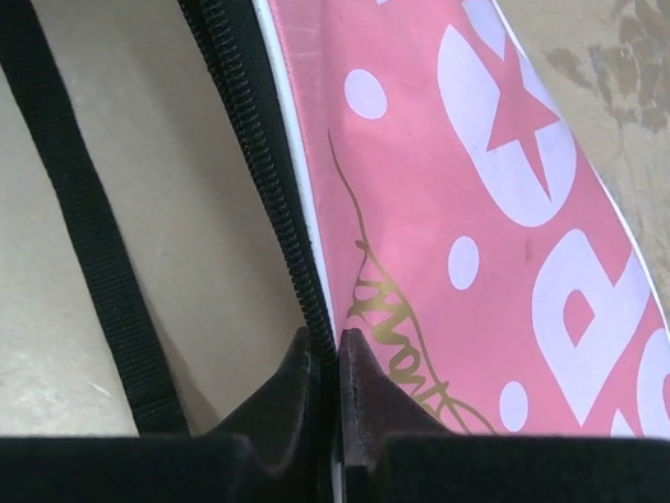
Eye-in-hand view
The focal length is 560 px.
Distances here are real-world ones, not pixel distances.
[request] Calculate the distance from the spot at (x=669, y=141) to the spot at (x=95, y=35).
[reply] 0.310 meters
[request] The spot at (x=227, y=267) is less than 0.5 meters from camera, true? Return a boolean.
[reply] true
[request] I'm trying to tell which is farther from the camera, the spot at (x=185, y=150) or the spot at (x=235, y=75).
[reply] the spot at (x=185, y=150)
